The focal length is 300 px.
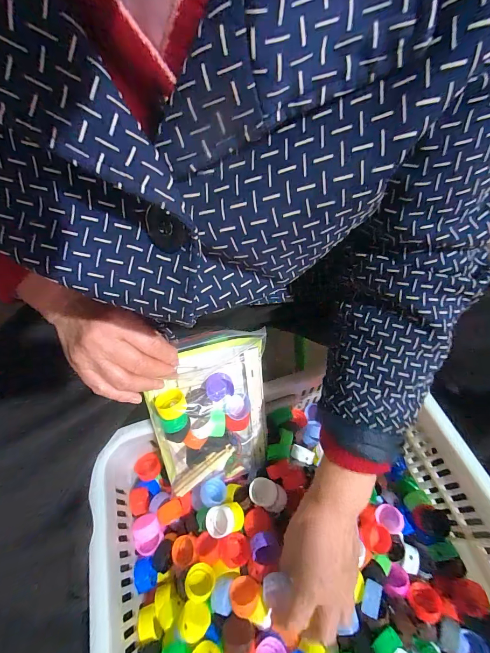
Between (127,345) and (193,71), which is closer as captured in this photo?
(193,71)

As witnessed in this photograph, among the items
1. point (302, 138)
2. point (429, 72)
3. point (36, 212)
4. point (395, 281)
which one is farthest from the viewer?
point (395, 281)

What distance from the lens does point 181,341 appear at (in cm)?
32.6

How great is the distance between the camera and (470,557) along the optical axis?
36.2 centimetres

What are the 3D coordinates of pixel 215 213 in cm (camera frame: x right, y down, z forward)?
(-1.6, -6.0, 16.1)

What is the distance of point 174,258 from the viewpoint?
173mm

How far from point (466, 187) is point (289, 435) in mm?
360

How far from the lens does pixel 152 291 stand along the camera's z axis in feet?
0.592

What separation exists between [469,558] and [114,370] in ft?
1.520

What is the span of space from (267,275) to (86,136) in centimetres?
11.9

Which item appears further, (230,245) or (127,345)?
(127,345)

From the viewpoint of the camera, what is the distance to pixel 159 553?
376 mm

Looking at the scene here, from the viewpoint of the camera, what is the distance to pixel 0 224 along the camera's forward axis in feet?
0.549

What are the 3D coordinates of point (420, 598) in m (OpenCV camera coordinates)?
(0.203, 0.315, 0.350)

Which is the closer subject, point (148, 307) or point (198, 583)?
point (148, 307)

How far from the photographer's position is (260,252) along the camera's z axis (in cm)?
17.6

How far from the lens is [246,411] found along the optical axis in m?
0.363

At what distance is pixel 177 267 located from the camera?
0.570 feet

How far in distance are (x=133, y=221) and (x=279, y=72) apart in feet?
0.327

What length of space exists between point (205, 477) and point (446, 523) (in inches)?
12.51

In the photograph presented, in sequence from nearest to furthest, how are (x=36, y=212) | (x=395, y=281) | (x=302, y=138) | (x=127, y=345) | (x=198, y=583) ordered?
(x=302, y=138) → (x=36, y=212) → (x=395, y=281) → (x=127, y=345) → (x=198, y=583)

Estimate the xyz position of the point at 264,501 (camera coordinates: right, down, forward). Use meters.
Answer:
(0.024, 0.218, 0.378)

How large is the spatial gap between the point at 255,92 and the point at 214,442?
1.107 ft
